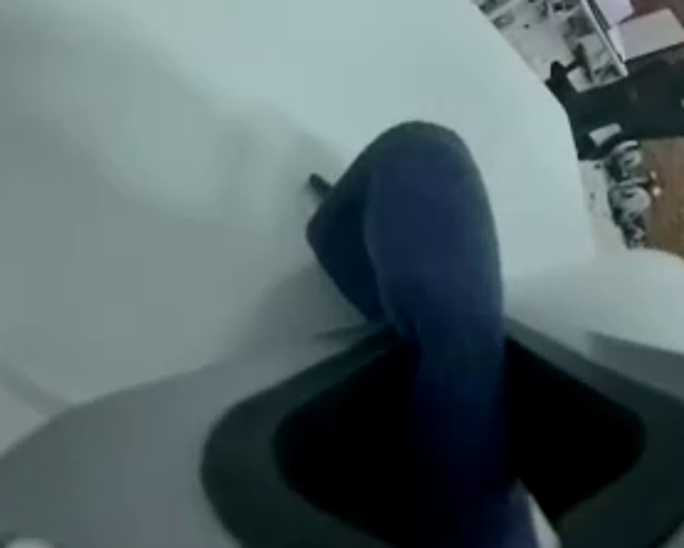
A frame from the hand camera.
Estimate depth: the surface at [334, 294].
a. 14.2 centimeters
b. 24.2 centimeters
a.

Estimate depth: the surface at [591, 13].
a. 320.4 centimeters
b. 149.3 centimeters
b.

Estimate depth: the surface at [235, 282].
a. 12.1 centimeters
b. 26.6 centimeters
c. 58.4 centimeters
a.

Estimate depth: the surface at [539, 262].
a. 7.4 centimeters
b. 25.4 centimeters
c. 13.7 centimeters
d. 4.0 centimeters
b.

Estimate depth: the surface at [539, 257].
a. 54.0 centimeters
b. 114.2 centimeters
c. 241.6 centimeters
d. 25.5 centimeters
d.

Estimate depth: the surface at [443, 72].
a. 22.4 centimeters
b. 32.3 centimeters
a.

